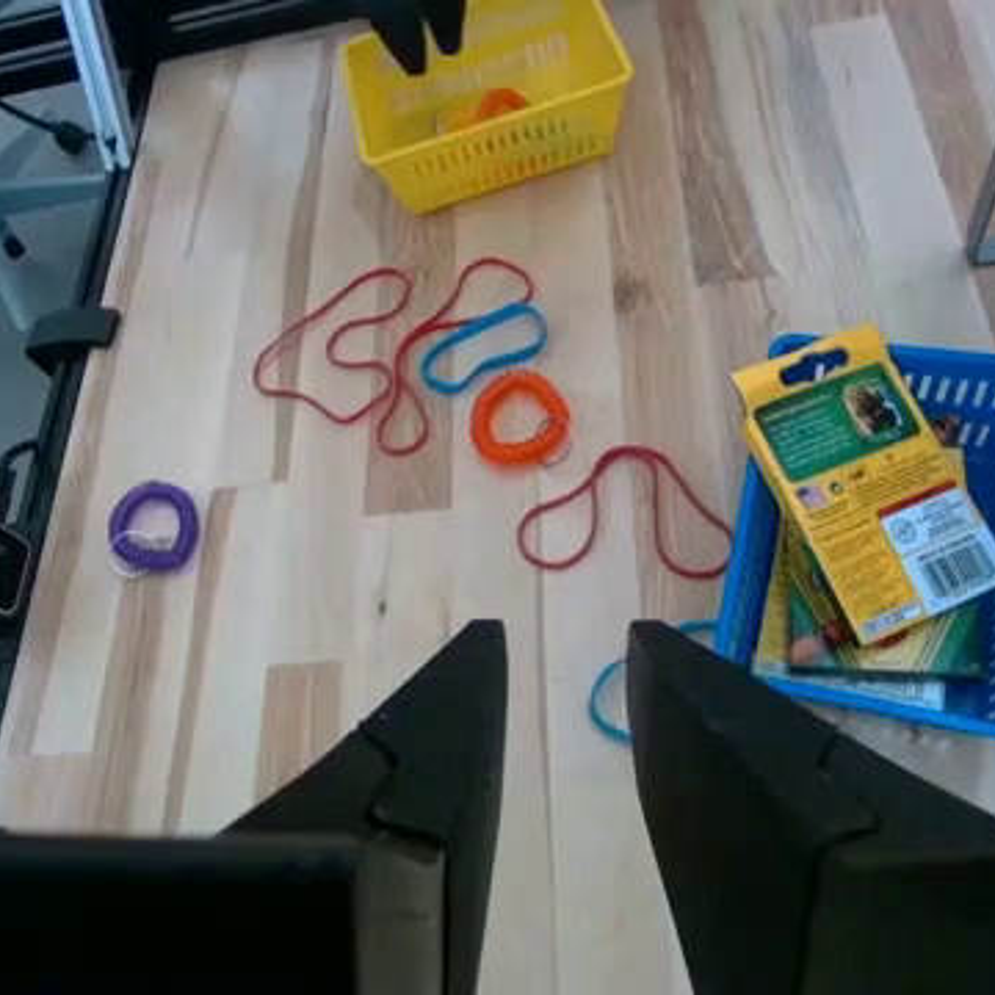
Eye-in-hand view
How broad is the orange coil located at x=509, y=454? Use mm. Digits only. 51
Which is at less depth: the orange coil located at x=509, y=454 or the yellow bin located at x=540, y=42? orange coil
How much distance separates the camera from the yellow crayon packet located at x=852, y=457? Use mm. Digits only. 348
